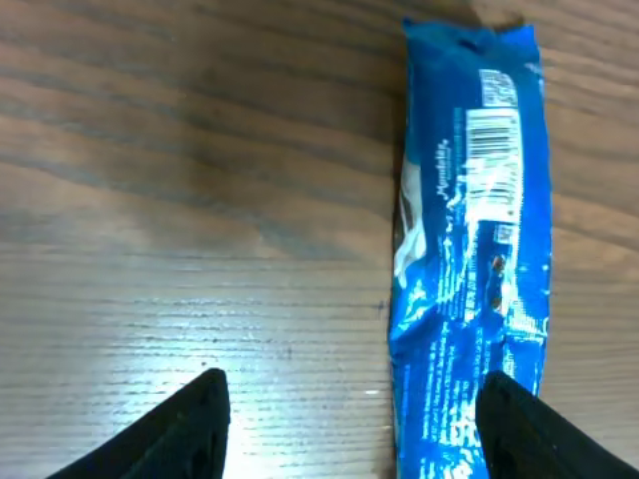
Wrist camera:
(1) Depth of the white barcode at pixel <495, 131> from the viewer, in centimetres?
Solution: 13 centimetres or so.
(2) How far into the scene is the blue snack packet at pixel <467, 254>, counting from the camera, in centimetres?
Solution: The camera is 13 centimetres from the blue snack packet at pixel <467, 254>.
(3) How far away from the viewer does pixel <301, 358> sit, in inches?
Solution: 6 inches or so.
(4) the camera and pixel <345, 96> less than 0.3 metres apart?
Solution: Yes.
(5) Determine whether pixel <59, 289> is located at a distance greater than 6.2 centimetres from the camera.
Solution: Yes.
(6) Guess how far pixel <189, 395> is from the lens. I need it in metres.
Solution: It's about 0.08 metres away.
